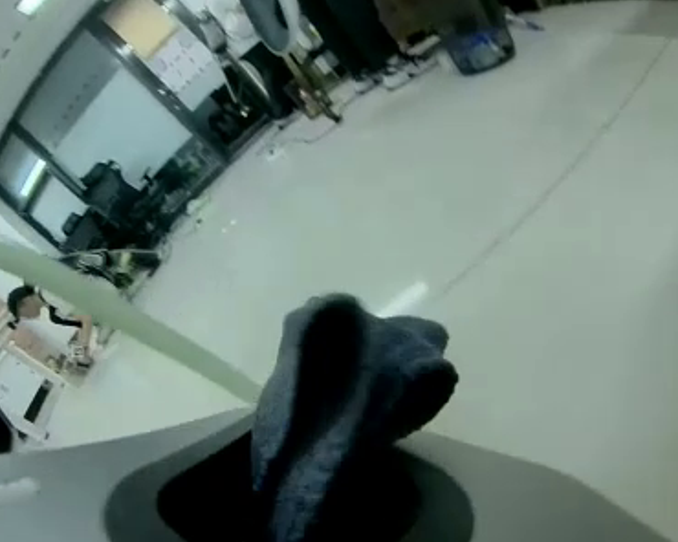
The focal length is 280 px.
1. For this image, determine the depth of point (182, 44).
About 221cm
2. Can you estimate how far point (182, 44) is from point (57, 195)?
About 238cm
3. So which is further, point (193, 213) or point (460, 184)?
Point (193, 213)
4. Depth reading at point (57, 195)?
About 236cm
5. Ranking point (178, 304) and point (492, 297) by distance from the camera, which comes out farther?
Point (178, 304)
